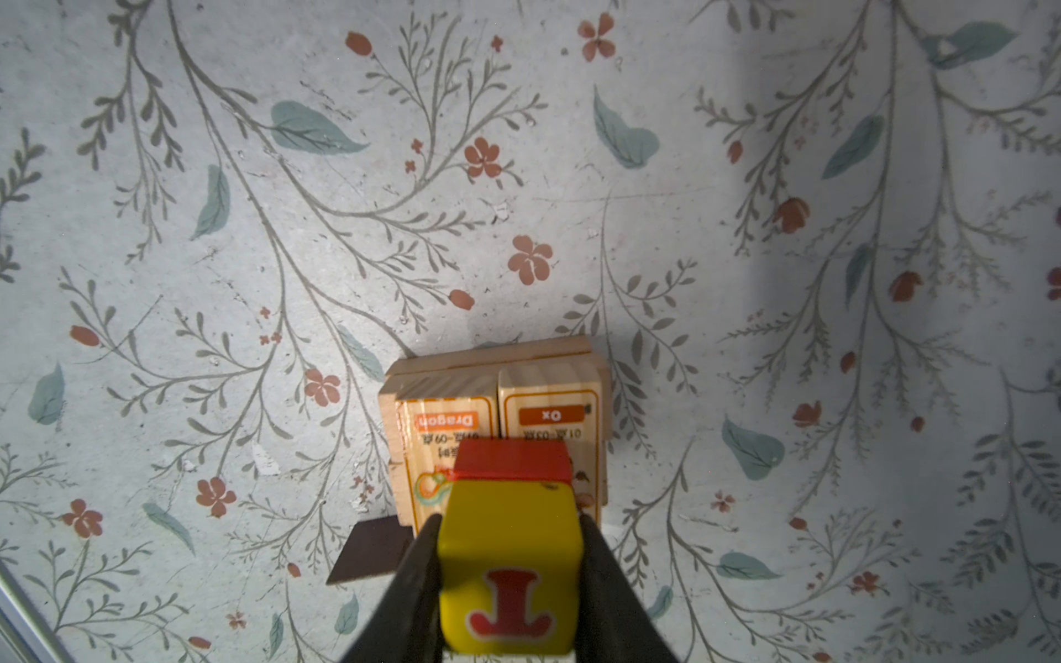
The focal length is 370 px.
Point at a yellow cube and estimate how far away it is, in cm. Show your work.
Pixel: (510, 537)
Edges: (442, 566), (579, 568)
Size in pixels = √((579 - 442)² + (568 - 566)²) = 137 px
True size ≈ 2.8 cm
Distance from the camera = focal length × true size / size in pixels = 370 × 2.8 / 137 = 7.6 cm
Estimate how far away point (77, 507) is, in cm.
16.7
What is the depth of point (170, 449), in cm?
15.8
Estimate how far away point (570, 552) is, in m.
0.075
